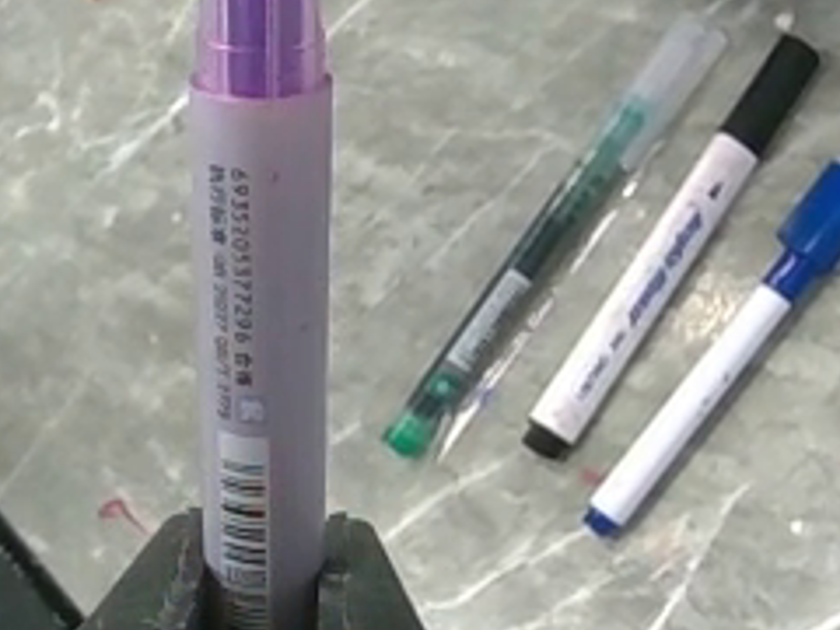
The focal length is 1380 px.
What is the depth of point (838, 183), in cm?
31.8
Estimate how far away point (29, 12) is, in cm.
57.7
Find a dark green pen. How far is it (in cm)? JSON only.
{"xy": [691, 47], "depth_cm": 36.4}
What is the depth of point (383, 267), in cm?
41.1
